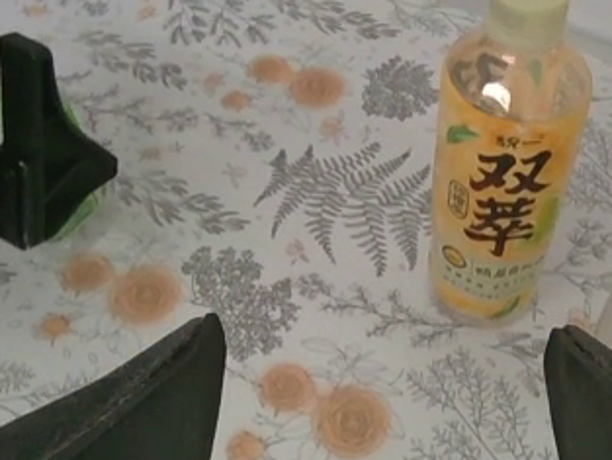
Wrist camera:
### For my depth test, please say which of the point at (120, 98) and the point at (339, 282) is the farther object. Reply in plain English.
Between the point at (339, 282) and the point at (120, 98), the one that lies farther from the camera is the point at (120, 98).

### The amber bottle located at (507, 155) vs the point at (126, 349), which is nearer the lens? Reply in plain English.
Between the amber bottle located at (507, 155) and the point at (126, 349), the one that comes first in depth is the amber bottle located at (507, 155).

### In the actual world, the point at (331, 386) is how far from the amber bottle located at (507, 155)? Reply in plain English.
The direct distance between the point at (331, 386) and the amber bottle located at (507, 155) works out to 0.176 m.

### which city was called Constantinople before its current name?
Istanbul

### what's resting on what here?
The drink bottle is on the floral tablecloth.

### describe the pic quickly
A yellow-orange drink bottle with Chinese writing stands on a white cloth with grey plants and orange flowers, with a black object and something green at the left and dark gripper fingers at the bottom.

